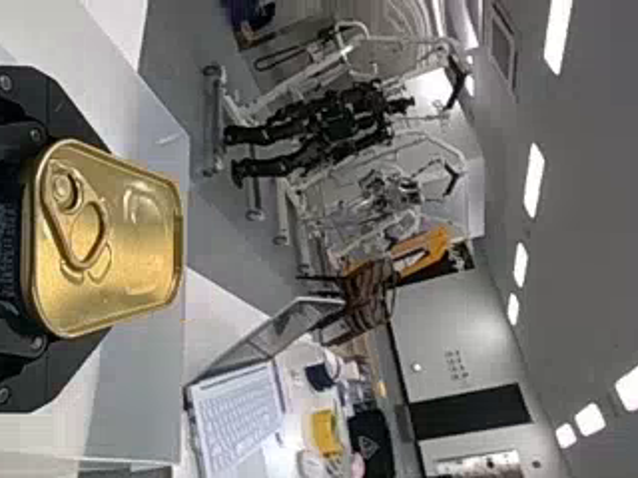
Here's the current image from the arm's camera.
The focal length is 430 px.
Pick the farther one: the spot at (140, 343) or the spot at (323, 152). The spot at (323, 152).
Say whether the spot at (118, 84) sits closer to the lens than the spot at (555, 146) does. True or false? True.
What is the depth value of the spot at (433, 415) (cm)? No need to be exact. Approximately 821 centimeters.
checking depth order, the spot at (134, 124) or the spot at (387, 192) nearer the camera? The spot at (134, 124).
